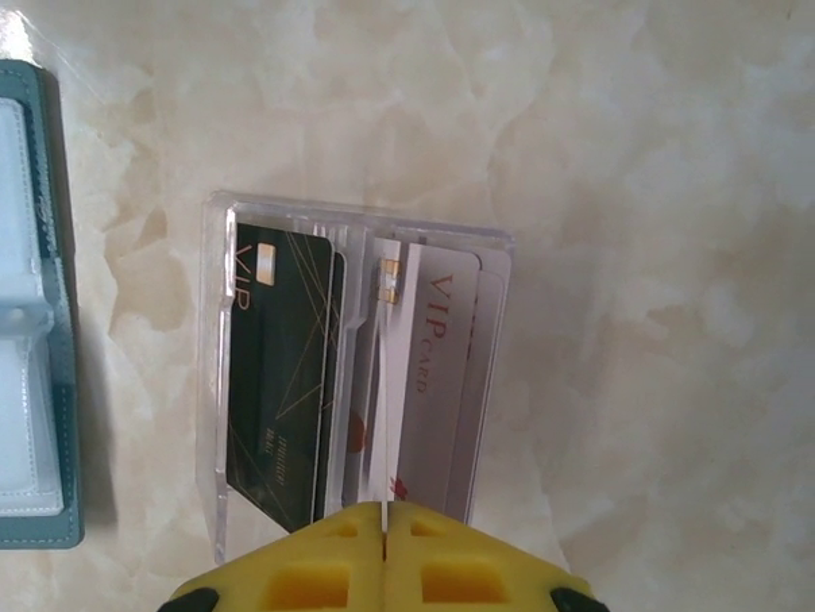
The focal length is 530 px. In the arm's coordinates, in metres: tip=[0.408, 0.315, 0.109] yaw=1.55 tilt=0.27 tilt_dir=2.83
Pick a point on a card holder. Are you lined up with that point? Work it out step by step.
Card holder: pixel (15, 489)
Spot straight below the gripper: (371, 434)
Gap right in the picture ≈ -0.114 m
Gap up in the picture ≈ -0.031 m
Picture right, in the arm's axes = (cos(yaw), sin(yaw)) = (cos(1.55), sin(1.55)) = (0.021, 1.000)
Picture up, in the arm's axes = (-sin(yaw), cos(yaw)) = (-1.000, 0.021)
Move = gap right × picture right + gap up × picture up = -0.114 × (0.021, 1.000) + (-0.031) × (-1.000, 0.021) = (0.029, -0.115) m
New position = tip + move = (0.408, 0.315) + (0.029, -0.115) = (0.437, 0.200) m
Distance to move = √(0.029² + (-0.115)²) = 0.119 m
Lined up (within 0.02 m)? 0.119 ≥ 0.02, so no
